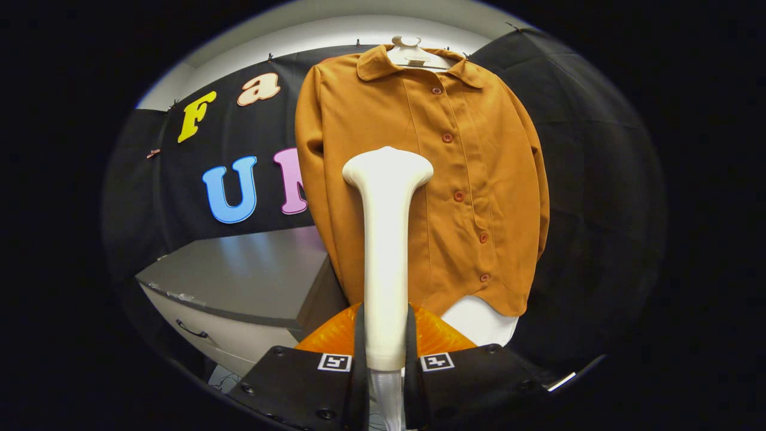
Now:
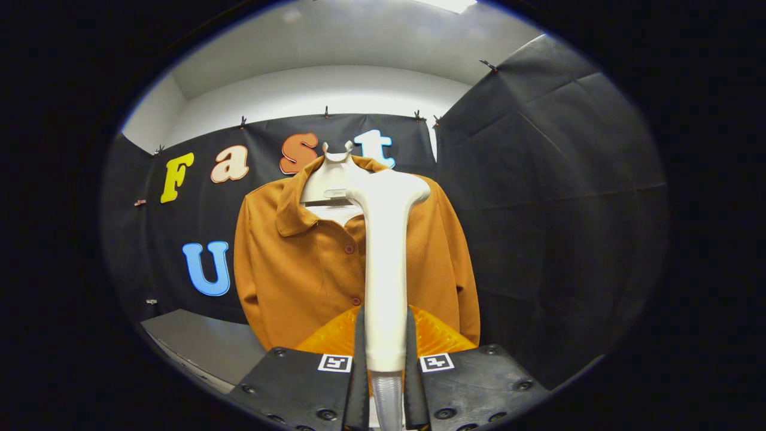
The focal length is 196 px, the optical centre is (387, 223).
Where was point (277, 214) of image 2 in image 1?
[358, 67]
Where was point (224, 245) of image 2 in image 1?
[252, 159]
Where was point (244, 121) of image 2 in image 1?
[271, 56]
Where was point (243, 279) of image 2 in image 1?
[305, 126]
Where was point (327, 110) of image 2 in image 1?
[358, 42]
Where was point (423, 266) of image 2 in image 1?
[503, 124]
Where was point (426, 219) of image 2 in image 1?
[496, 91]
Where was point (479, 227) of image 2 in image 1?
hidden
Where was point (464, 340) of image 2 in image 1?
on the gripper
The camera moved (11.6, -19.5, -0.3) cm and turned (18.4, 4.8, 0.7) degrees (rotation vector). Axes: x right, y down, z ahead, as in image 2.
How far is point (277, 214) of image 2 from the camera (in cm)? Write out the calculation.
Same point in image 1: (358, 67)
Lens distortion: too large to triangulate
Depth by eye ~ 30.3 cm
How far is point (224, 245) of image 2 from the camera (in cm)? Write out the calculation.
Same point in image 1: (252, 159)
Lens distortion: too large to triangulate
Depth by eye ~ 67.6 cm
